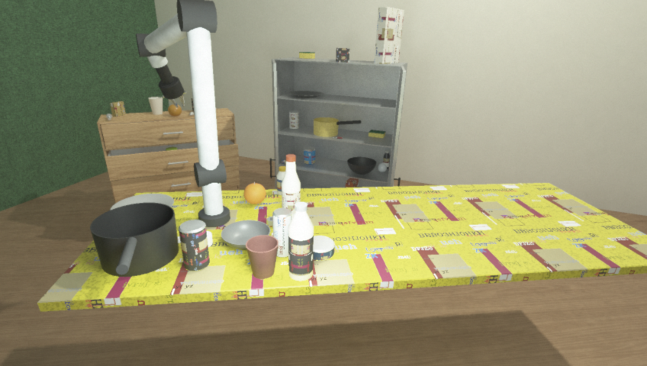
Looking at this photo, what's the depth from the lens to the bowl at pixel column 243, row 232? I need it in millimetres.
1076 mm
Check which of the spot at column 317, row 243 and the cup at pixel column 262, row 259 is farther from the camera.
the spot at column 317, row 243
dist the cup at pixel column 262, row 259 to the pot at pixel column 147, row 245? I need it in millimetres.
294 mm
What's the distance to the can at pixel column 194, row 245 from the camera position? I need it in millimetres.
876 mm
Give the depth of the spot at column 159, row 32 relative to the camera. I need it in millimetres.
1051 mm
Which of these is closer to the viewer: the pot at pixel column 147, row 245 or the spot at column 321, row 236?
the pot at pixel column 147, row 245
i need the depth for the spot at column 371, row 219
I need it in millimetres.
1198 mm
